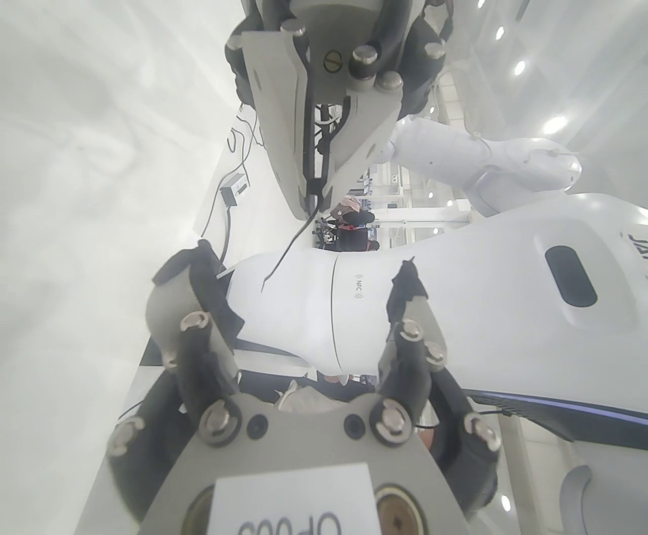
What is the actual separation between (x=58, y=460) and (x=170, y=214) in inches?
10.66

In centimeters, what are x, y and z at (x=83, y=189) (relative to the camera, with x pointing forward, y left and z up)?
(21.5, 21.7, 7.3)

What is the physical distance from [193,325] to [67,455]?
0.883 ft

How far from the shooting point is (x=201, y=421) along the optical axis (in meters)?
0.060

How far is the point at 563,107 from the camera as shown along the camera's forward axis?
137.70 inches

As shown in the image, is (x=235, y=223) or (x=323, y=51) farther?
(x=235, y=223)

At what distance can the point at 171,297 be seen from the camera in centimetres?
8.6

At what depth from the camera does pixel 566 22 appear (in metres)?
3.272

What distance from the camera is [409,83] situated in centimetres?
8.9

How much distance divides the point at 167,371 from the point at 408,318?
0.090 m

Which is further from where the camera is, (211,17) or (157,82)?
(211,17)

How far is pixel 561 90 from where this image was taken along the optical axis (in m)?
3.489

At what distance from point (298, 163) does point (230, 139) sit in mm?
1886

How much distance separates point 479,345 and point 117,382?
41.0 cm

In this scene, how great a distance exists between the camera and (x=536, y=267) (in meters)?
0.256

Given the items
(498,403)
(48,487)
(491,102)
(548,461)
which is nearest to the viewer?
(48,487)

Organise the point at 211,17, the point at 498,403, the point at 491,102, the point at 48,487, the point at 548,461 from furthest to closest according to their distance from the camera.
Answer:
the point at 491,102 > the point at 548,461 > the point at 211,17 > the point at 498,403 > the point at 48,487

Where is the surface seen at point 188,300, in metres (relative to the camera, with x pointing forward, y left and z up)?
(0.086, 0.047, -0.013)

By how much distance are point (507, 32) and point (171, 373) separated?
265.49 inches

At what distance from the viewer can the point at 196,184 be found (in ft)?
1.183

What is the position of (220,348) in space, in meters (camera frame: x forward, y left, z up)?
(0.079, 0.032, -0.029)

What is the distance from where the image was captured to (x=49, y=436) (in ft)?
0.636

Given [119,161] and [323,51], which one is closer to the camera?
[323,51]
